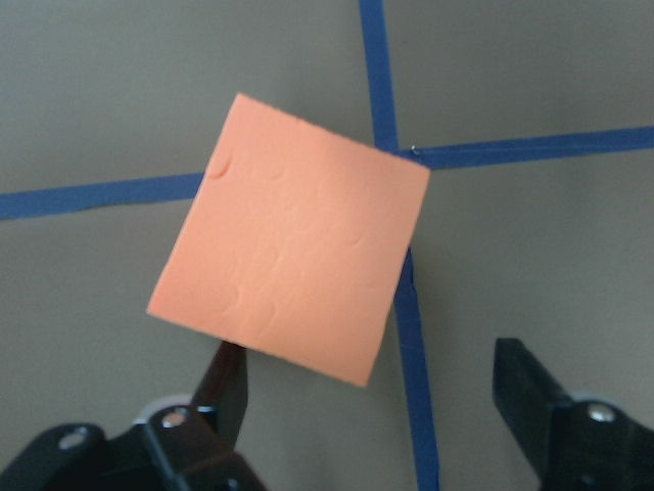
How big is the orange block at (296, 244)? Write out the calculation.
True size ~ 6.5 cm
Endpoints: (255, 349), (340, 136)
Size in the image = sqrt((340 - 255)**2 + (349 - 136)**2) = 229 px
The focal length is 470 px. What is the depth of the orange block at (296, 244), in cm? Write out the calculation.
Depth = focal length * true size / size in the image = 470 * 6.5 / 229 = 13.3 cm
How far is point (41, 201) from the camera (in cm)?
18.4
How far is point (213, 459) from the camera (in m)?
0.089
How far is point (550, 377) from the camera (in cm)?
12.2
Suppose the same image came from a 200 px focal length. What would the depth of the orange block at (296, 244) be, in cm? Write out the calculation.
Depth = focal length * true size / size in the image = 200 * 6.5 / 229 = 5.7 cm
